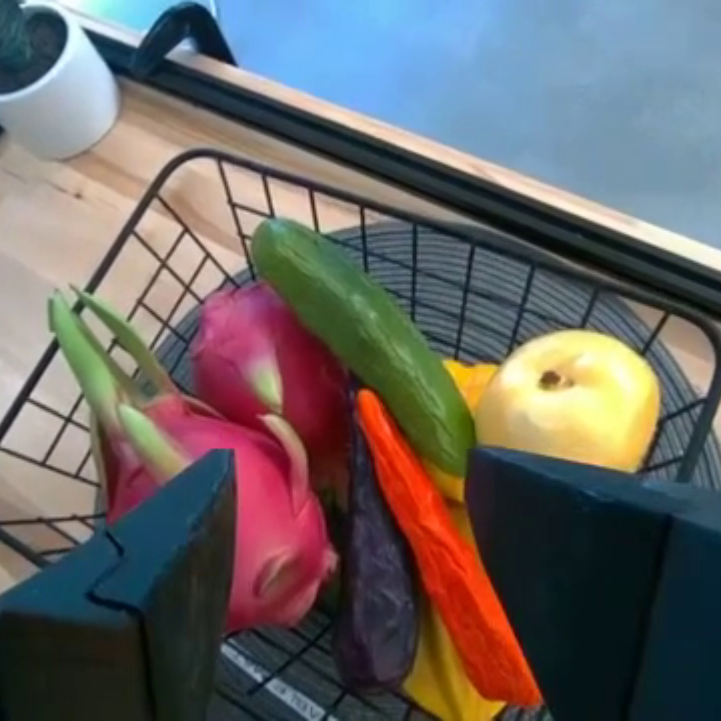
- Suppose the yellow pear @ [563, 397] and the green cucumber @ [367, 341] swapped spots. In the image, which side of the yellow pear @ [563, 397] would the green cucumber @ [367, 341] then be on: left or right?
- Right.
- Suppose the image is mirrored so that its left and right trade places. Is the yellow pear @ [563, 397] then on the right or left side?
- Left.
